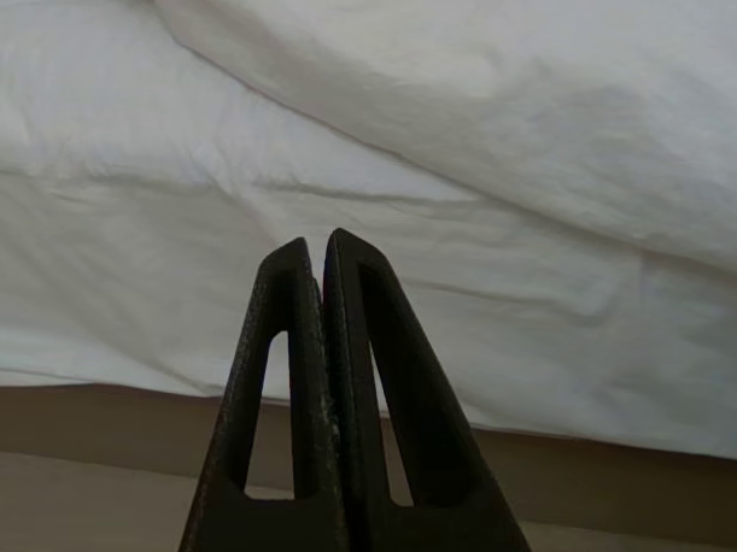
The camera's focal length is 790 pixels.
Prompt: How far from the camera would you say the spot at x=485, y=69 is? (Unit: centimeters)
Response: 52.2 cm

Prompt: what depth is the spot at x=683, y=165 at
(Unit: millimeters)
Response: 512 mm

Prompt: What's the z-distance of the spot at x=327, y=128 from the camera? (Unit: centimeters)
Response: 57.0 cm

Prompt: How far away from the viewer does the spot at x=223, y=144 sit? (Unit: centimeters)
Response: 56.6 cm

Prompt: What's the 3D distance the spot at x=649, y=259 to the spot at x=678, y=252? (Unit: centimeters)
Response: 3.2 cm

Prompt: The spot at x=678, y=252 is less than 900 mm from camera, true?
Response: Yes

